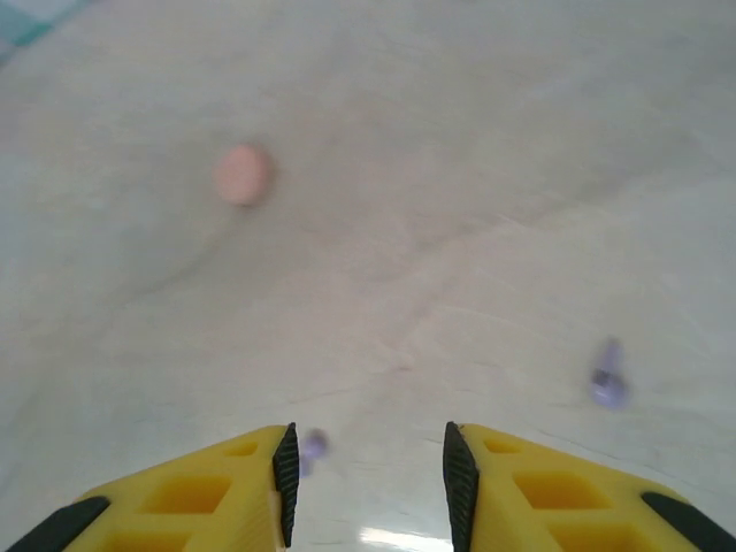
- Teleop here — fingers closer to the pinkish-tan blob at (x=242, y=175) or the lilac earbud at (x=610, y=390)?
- The lilac earbud.
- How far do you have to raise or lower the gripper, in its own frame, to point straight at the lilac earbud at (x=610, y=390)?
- Down 0.086 m.
